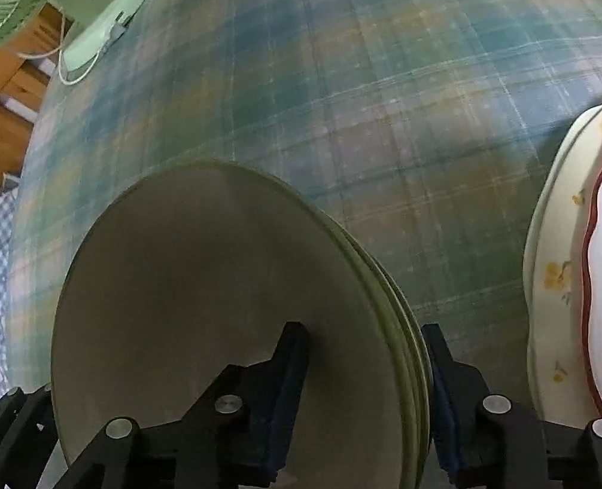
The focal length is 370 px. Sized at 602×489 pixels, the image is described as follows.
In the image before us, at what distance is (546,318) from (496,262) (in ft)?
0.171

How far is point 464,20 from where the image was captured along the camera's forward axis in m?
0.184

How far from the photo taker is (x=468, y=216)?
15.9cm

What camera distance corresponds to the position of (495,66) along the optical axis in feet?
0.555

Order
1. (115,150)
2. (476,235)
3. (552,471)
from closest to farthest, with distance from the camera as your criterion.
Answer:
1. (552,471)
2. (476,235)
3. (115,150)

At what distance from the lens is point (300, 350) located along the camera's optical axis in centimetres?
10.5

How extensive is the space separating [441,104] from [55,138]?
0.402 meters

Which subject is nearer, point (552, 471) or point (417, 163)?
point (552, 471)

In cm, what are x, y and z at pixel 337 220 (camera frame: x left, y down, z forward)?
(-1.8, -1.2, 18.5)

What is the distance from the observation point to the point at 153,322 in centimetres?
13.0

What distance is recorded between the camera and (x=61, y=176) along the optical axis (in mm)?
313

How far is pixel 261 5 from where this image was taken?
0.257 meters

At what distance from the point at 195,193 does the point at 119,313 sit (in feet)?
0.195

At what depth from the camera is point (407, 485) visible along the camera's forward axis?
0.199 ft

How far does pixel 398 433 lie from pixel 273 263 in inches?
2.46

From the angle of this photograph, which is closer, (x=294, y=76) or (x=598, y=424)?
(x=598, y=424)

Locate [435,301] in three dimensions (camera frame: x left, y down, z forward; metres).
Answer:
(-0.060, 0.026, 0.156)

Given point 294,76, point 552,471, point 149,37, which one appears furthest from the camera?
point 149,37

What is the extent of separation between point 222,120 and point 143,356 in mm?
163

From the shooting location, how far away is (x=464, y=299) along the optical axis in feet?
0.496

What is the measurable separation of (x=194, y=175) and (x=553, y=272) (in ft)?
0.380

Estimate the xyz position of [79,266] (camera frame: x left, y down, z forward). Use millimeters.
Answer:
(78, 8, 112)
